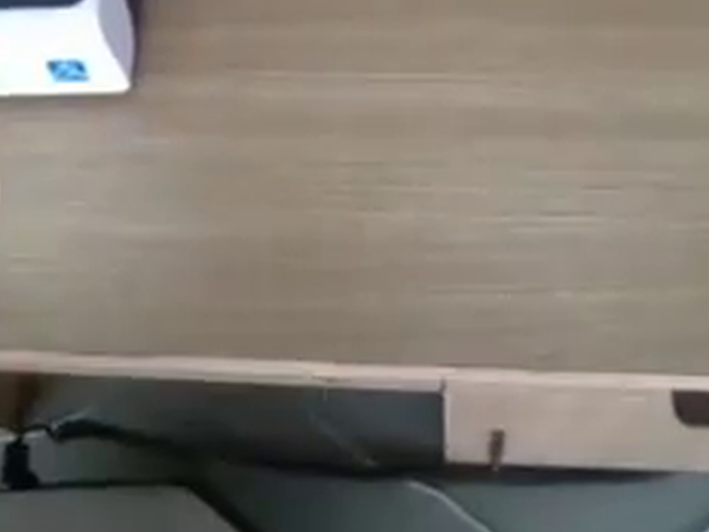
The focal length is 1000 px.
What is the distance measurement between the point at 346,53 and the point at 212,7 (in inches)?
2.74

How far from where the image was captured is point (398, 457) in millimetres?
1094

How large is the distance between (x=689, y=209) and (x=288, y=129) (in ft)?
0.578

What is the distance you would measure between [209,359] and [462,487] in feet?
2.524

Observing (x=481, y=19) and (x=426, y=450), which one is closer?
(x=481, y=19)

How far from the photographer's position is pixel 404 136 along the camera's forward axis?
0.445m

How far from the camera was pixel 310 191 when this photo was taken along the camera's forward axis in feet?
1.441

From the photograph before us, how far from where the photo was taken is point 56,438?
111.3 centimetres

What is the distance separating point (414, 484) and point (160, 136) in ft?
2.526

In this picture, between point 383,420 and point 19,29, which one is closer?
point 19,29

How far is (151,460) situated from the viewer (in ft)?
3.627

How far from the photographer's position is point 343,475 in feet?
3.745

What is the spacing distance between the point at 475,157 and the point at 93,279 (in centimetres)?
17.5

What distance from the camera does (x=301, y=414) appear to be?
3.653 feet

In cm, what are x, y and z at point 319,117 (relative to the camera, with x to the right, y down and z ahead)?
(-1.6, -6.7, 44.9)

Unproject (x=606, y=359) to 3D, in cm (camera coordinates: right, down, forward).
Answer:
(10.2, 3.7, 41.6)

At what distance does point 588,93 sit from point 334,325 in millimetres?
154

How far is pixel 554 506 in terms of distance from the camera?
3.721 feet

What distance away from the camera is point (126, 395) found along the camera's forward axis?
1135 millimetres

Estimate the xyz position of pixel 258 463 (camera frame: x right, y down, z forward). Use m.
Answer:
(-0.108, 0.216, 1.110)

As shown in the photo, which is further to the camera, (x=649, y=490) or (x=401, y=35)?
(x=649, y=490)
